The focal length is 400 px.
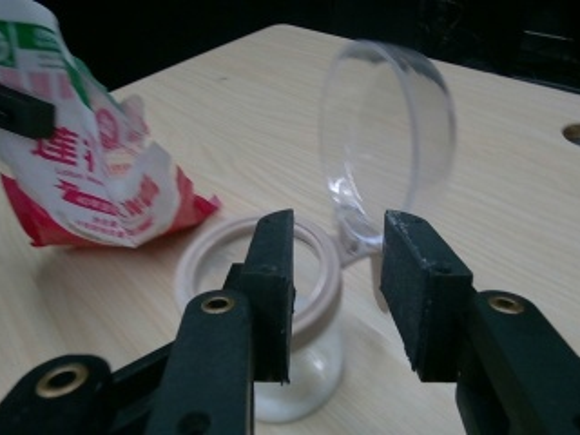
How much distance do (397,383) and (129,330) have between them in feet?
0.605

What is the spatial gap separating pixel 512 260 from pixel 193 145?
0.338 m

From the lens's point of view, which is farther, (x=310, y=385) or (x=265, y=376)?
(x=310, y=385)

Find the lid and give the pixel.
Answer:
[388,127]

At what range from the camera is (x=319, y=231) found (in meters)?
0.200

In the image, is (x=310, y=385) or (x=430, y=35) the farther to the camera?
(x=430, y=35)

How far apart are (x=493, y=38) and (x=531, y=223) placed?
63.98 inches

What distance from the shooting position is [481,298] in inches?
2.77

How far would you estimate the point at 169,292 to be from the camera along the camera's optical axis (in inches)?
11.83

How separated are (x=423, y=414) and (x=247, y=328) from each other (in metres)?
0.197

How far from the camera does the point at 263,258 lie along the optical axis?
0.267ft

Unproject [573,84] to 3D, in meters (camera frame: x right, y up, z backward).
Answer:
(1.260, 0.592, -1.685)

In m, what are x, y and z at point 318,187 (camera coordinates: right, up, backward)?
(0.027, 0.028, -0.372)

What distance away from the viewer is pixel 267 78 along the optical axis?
558mm

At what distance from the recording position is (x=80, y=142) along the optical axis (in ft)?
0.762

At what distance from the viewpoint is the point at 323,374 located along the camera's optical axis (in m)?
0.241

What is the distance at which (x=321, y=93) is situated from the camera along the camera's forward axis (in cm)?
50.9

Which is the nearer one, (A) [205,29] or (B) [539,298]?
(B) [539,298]
